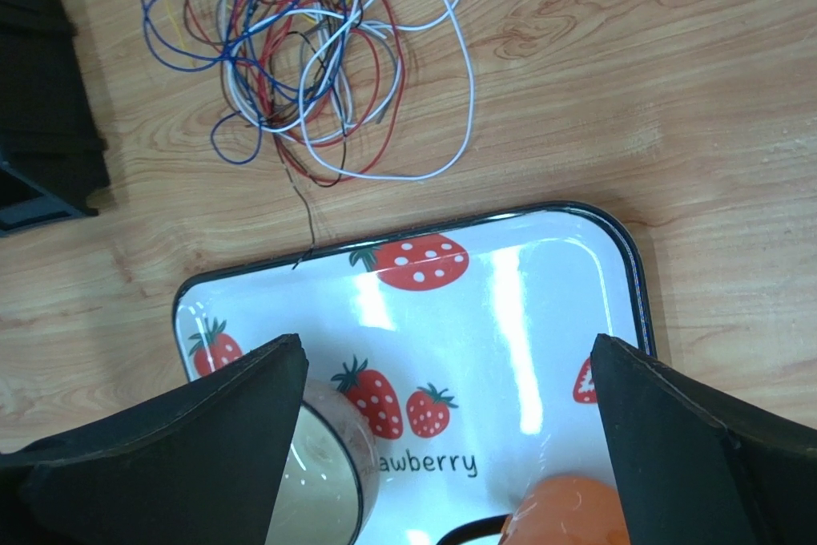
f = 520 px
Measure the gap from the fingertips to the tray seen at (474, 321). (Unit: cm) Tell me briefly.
That's about 17.9 cm.
